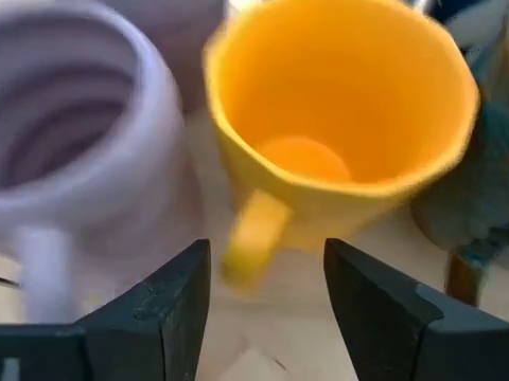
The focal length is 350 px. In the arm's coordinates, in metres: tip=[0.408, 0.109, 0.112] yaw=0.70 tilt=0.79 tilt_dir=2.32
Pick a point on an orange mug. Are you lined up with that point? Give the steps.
Orange mug: at (343, 126)
Where the gripper would land if lowered straight down: (271, 255)
Gap right in the image ~ 0.042 m
Gap up in the image ~ 0.076 m
Image right, in the arm's axes = (cos(yaw), sin(yaw)) = (cos(0.70), sin(0.70)) = (0.765, 0.644)
Image up, in the arm's axes = (-sin(yaw), cos(yaw)) = (-0.644, 0.765)
Move = gap right * image right + gap up * image up = 0.042 * (0.765, 0.644) + 0.076 * (-0.644, 0.765) = (-0.017, 0.085) m
Goal = tip + move = (0.408, 0.109) + (-0.017, 0.085) = (0.391, 0.194) m
Length of the move = sqrt((-0.017)**2 + 0.085**2) = 0.087 m
Lined up (within 0.02 m)? 0.087 >= 0.02, so no
